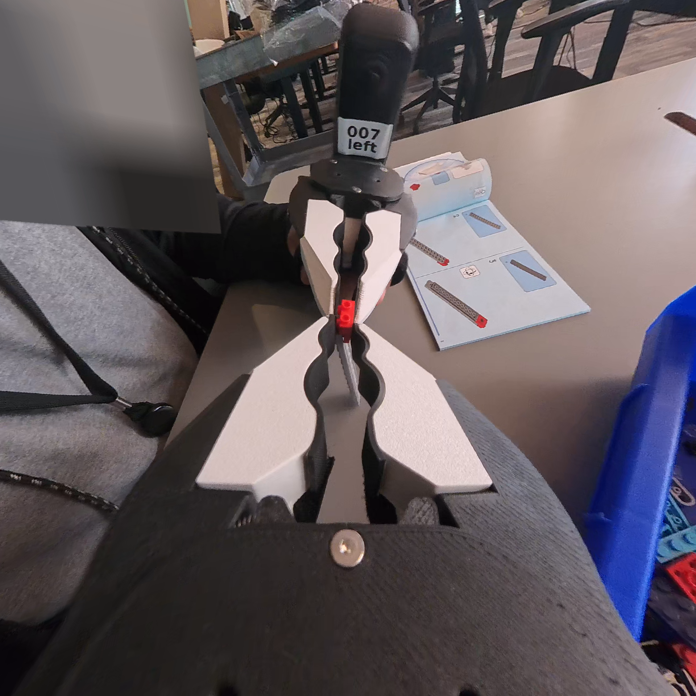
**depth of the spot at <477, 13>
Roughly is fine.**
0.86 m

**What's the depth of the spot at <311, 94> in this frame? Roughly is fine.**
2.83 m

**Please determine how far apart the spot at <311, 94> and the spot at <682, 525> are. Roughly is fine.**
3.74 m

